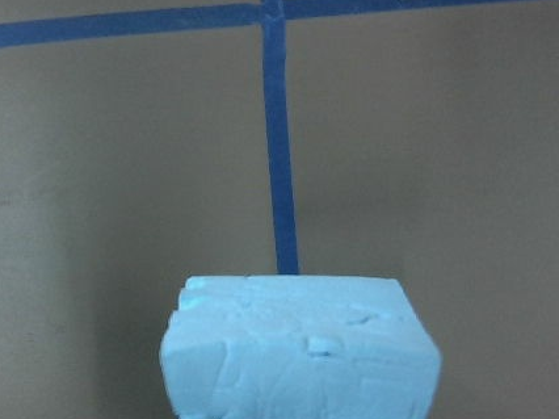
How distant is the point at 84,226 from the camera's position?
273 mm

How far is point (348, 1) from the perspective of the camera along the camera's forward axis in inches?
10.77

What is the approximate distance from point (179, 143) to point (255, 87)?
4.3 centimetres

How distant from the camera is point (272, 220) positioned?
0.282m

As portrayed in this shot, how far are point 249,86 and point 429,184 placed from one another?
95 millimetres

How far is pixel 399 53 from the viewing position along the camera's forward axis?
0.914ft

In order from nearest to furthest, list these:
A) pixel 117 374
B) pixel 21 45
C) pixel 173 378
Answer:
pixel 173 378 < pixel 21 45 < pixel 117 374

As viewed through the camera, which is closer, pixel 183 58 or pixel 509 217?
pixel 183 58

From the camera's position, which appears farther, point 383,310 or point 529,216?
point 529,216

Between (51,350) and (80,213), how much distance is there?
0.066 m

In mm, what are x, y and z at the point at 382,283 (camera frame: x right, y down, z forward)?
(28, 20, 167)

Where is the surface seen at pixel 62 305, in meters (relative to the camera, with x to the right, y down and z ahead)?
(-0.100, 0.044, 0.276)

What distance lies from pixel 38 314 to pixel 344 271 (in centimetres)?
14.4

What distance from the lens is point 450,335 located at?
297 millimetres

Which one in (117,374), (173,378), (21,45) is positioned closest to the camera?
(173,378)

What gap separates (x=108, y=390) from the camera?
0.283 metres

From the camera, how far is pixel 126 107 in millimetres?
269

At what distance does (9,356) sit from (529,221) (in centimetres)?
25.2

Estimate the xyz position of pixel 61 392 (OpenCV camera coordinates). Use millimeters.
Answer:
(-103, 86, 281)

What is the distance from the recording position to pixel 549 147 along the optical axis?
29.1 centimetres

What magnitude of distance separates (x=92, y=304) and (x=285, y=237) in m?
0.095

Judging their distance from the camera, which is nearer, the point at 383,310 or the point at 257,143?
the point at 383,310

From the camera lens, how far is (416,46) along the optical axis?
10.99 inches
